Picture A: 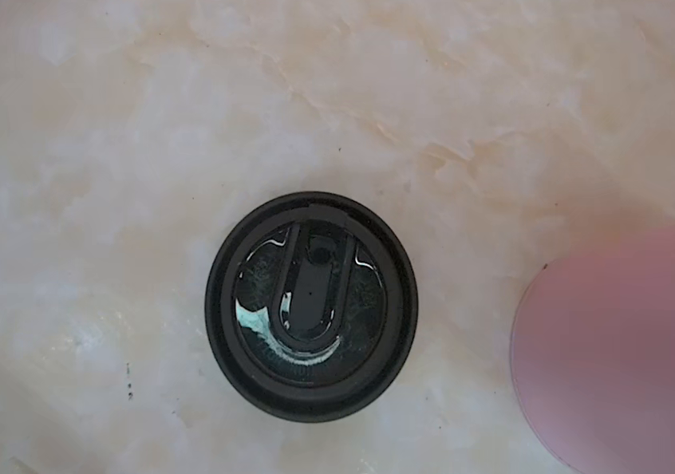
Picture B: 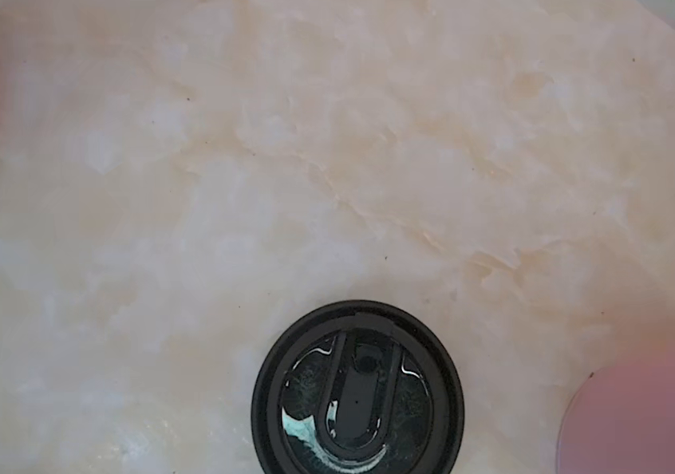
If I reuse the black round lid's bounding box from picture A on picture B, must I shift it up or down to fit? Down
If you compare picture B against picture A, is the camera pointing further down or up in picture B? Up
